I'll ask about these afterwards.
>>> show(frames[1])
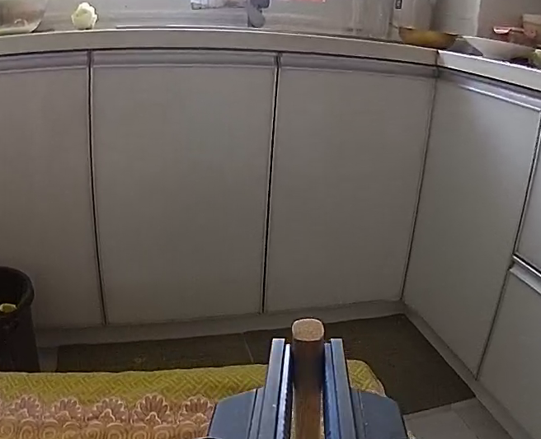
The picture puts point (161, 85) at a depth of one hundred three centimetres.
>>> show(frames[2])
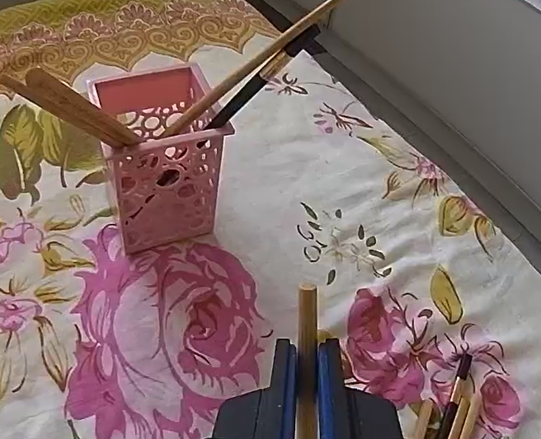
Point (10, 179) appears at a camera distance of thirty-seven centimetres.
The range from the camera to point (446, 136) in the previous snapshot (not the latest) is one hundred sixteen centimetres.
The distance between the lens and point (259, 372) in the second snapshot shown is thirty-one centimetres.
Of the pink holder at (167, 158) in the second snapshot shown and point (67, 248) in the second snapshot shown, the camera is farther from point (67, 248) in the second snapshot shown.
